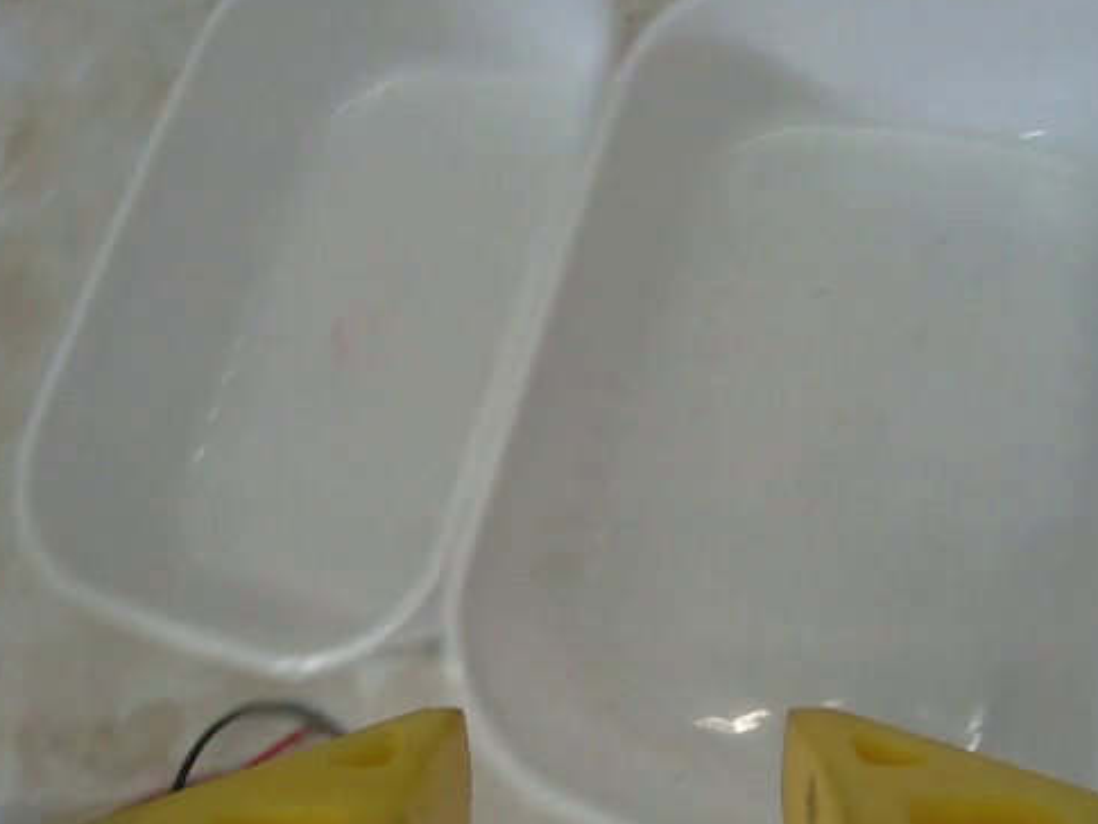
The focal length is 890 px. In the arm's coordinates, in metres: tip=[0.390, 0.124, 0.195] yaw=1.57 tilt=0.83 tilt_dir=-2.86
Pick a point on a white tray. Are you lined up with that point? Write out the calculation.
White tray: at (854, 417)
Where the gripper would land if lowered straight down: (801, 734)
Offset right in the image ~ 0.023 m
Offset up in the image ~ 0.095 m
Image right, in the arm's axes = (cos(yaw), sin(yaw)) = (cos(1.57), sin(1.57)) = (0.001, 1.000)
Image up, in the arm's axes = (-sin(yaw), cos(yaw)) = (-1.000, 0.001)
Move = offset right * image right + offset up * image up = 0.023 * (0.001, 1.000) + 0.095 * (-1.000, 0.001) = (-0.095, 0.023) m
New position = tip + move = (0.390, 0.124) + (-0.095, 0.023) = (0.295, 0.147) m
Length of the move = sqrt((-0.095)**2 + 0.023**2) = 0.098 m
Lined up (within 0.02 m)? 0.098 >= 0.02, so no
